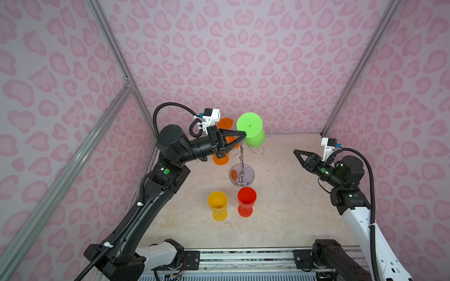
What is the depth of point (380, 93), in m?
0.807
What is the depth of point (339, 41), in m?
0.824
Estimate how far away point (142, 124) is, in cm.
109.6
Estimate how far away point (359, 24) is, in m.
0.770
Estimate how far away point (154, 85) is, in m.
0.975
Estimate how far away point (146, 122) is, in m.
1.133
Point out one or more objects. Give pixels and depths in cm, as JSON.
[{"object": "red plastic wine glass", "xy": [247, 196], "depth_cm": 77.1}, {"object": "yellow plastic wine glass", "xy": [218, 200], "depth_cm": 80.8}, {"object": "diagonal aluminium frame bar", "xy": [112, 111], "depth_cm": 77.9}]
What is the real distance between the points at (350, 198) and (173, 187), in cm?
51.3
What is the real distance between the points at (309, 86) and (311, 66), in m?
0.113
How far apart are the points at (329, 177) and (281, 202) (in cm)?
36.9
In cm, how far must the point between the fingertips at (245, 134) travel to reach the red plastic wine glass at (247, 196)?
36.6
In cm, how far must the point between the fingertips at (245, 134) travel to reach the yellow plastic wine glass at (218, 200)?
42.4
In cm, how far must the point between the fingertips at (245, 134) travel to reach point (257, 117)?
6.0
